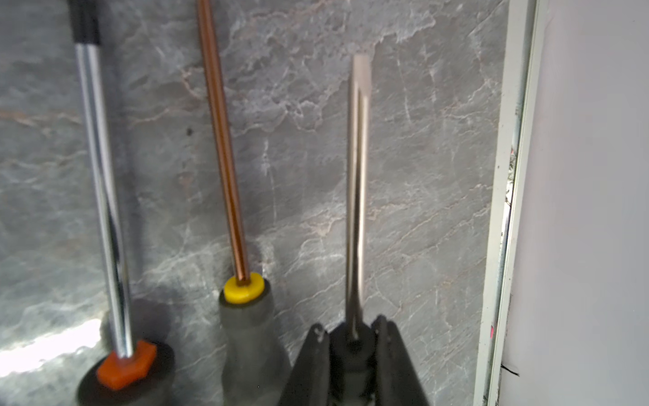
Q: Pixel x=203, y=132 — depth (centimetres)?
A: 10.0 centimetres
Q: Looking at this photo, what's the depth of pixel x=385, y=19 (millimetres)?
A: 109 millimetres
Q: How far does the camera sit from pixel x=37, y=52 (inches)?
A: 3.1 inches
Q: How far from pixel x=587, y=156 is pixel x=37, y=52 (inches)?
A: 11.7 inches
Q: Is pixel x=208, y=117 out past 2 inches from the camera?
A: yes
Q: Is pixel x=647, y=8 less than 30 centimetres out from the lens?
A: yes
